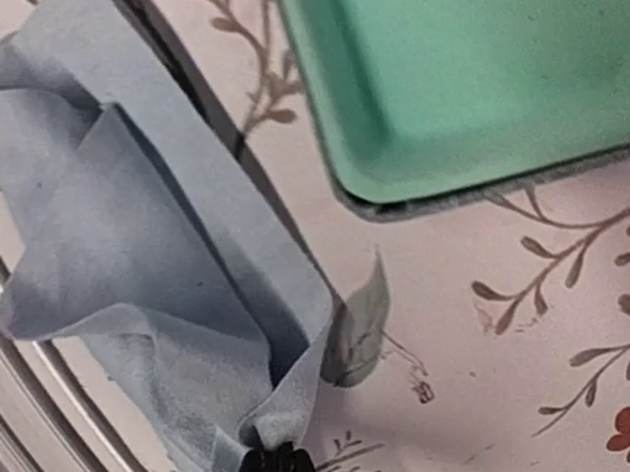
### How far is the surface at column 586, row 192 from me, looking through this camera? A rough figure will do.
8cm

### Let me check the distance from the surface at column 528, row 136 to the surface at column 171, row 145. A rough figure will do.
7cm

### Tell me if the surface at column 382, row 122 is beyond 20cm from the camera. Write 1 for yes and 0 for no.
0

### Of the two, the surface at column 183, row 456 and the surface at column 129, row 126, which is closest to the camera?
the surface at column 129, row 126

